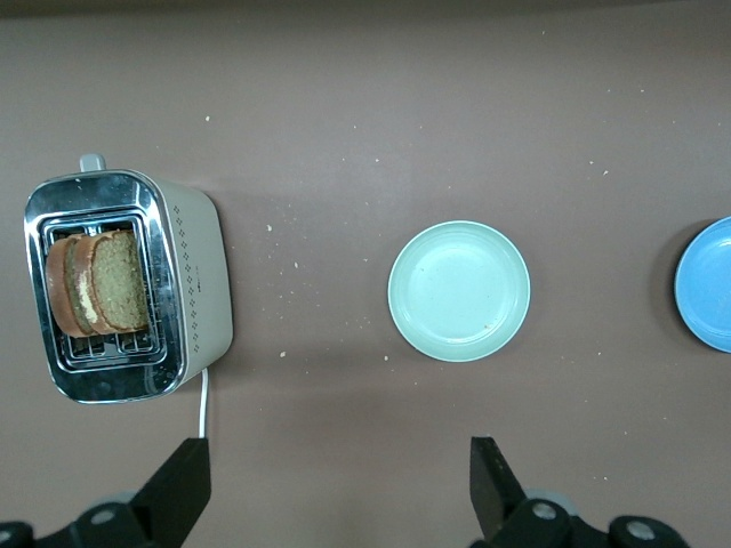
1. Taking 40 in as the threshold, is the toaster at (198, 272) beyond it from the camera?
Nope.
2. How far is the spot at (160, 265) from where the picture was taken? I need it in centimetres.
Around 46.1 cm.
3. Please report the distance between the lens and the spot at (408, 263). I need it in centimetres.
Around 62.7 cm.
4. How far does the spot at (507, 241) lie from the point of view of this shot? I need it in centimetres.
Around 60.9 cm.
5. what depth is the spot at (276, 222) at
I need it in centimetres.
Around 63.5 cm.
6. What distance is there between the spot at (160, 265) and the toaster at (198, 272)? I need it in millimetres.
Around 64 mm.
